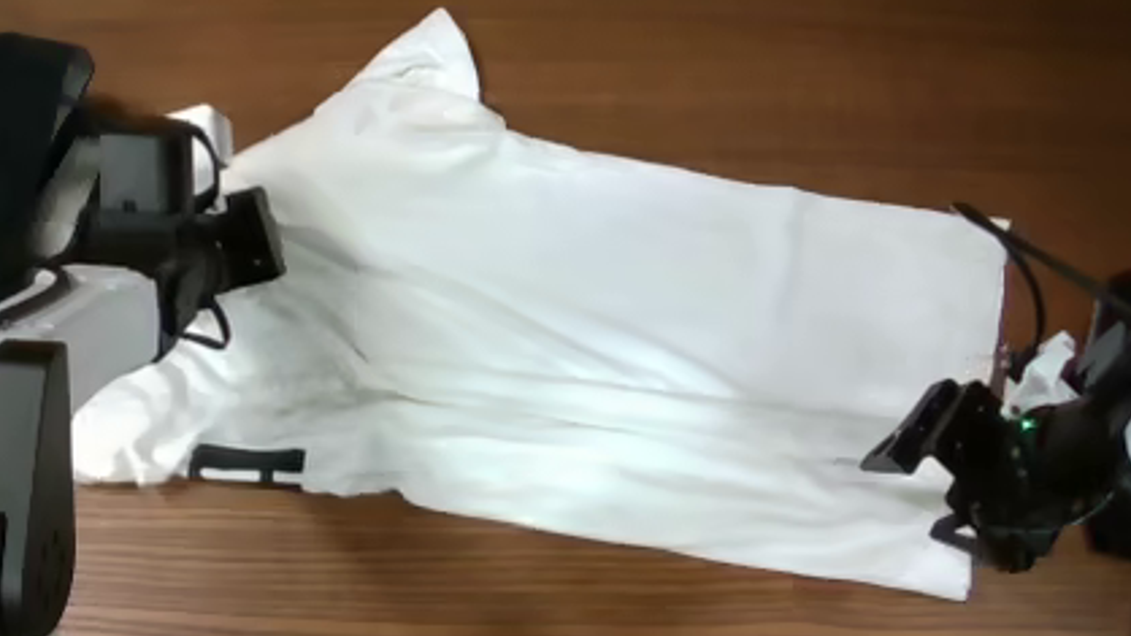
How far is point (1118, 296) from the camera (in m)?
0.717
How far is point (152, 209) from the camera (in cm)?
75.6
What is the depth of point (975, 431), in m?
0.765
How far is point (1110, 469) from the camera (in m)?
0.676
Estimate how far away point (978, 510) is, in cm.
76.3
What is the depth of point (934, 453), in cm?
75.2
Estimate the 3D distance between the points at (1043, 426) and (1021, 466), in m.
0.027
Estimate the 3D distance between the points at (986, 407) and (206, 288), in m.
0.513
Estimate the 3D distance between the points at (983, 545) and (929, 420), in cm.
9.5
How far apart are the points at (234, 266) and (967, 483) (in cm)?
50.5
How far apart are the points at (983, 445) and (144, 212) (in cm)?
53.3
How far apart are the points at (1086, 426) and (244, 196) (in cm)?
55.2
